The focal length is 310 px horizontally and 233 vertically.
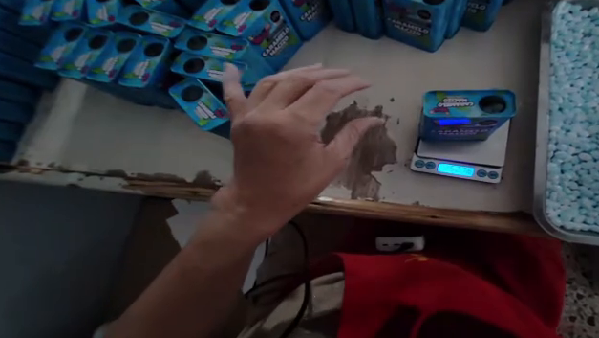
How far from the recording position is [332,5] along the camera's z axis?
0.370 meters

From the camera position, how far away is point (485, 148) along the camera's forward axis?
0.313 meters

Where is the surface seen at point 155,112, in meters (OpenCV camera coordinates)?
(-0.186, -0.102, 0.474)

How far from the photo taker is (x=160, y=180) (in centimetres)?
45.1

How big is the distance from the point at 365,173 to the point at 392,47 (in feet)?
0.747

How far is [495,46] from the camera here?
0.344m

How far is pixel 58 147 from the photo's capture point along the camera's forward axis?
20.62 inches

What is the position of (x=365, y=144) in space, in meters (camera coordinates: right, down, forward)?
(0.081, -0.040, 0.369)

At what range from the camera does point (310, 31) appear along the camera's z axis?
416 mm

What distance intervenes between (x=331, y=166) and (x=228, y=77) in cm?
12.3

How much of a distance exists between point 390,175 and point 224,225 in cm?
19.6

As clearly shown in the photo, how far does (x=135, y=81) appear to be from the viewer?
375 mm

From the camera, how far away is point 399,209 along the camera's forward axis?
0.333 metres

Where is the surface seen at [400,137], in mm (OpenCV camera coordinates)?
(122, -51, 355)

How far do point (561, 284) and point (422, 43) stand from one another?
450 mm

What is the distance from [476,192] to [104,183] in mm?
461

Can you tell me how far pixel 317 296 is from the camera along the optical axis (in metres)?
0.326
